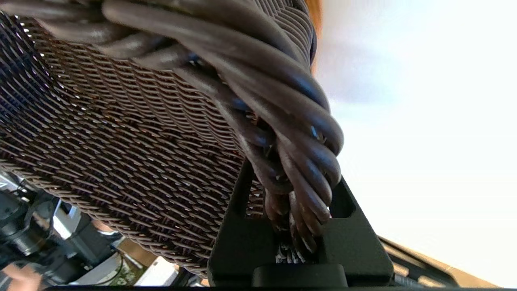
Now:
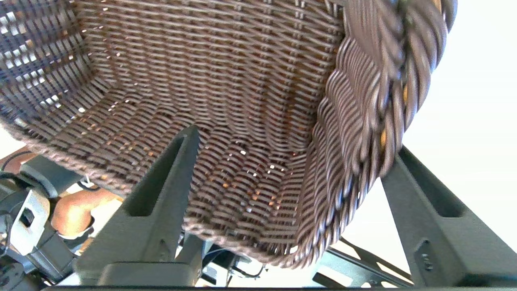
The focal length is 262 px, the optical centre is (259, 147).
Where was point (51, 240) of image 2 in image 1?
[87, 228]
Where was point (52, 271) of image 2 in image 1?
[89, 256]
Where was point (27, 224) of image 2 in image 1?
[66, 212]
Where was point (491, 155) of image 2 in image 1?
[480, 129]
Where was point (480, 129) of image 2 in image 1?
[465, 103]
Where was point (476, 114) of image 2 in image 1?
[459, 88]
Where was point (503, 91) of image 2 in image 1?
[482, 63]
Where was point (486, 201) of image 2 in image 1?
[482, 176]
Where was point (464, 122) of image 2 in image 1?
[448, 97]
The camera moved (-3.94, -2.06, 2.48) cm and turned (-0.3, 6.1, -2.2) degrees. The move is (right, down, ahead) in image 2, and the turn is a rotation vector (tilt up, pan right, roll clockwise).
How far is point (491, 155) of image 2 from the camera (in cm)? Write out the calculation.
In image 1: (480, 129)
Lens distortion: small
With the camera's turn undone = (480, 129) rotated by (0.3, -6.1, 2.2) degrees = (437, 136)
Disparity in x = 437 - 491 = -54 px
Pixels from centre = 437 - 259 = 178 px
Depth = (focal length × move right - pixels from centre × move ahead) / disparity = (262 × (-3.94) - 178 × 2.48) / (-54) = (-1032.28 - 441.44) / (-54) = -1473.72 / (-54) = 27.3 cm
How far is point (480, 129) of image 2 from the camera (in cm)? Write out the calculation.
In image 1: (465, 103)
Lens distortion: small
With the camera's turn undone = (465, 103) rotated by (0.3, -6.1, 2.2) degrees = (425, 112)
Disparity in x = 425 - 480 = -55 px
Pixels from centre = 425 - 259 = 166 px
Depth = (focal length × move right - pixels from centre × move ahead) / disparity = (262 × (-3.94) - 166 × 2.48) / (-55) = (-1032.28 - 411.68) / (-55) = -1443.96 / (-55) = 26.3 cm
